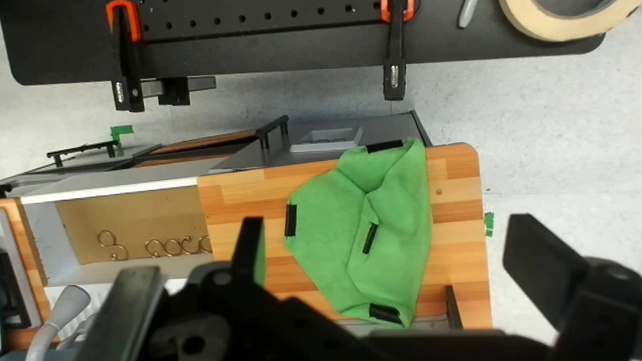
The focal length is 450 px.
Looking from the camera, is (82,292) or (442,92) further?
(442,92)

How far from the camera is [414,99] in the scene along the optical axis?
1.16 m

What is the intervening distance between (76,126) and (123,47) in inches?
41.53

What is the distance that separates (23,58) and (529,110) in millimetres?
1067

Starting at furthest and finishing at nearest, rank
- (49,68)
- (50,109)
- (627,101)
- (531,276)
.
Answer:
(50,109) > (627,101) > (49,68) > (531,276)

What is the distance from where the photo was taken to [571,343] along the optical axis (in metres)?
0.08

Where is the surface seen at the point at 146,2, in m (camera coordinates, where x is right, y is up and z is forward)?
(-0.175, 0.178, 0.446)

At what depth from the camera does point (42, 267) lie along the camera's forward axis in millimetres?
801

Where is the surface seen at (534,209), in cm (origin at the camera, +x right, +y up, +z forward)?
(57.0, -7.7, 119.8)

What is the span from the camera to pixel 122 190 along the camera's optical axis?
0.72 m

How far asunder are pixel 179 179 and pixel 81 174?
0.31m

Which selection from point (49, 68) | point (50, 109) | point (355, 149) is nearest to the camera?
point (49, 68)

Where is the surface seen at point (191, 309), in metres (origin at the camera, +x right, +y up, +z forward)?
(-0.032, -0.032, 0.110)

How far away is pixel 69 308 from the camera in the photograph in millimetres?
740

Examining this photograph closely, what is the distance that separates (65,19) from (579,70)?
1090mm

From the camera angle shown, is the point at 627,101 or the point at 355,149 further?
the point at 627,101

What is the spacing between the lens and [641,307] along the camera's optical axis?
102 millimetres

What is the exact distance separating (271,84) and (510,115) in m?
0.63

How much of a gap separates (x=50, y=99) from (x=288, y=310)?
1507 millimetres

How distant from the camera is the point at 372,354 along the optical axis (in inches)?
3.07

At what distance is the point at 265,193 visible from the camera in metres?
0.66

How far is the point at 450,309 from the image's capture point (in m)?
0.61

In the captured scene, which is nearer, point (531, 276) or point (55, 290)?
point (531, 276)
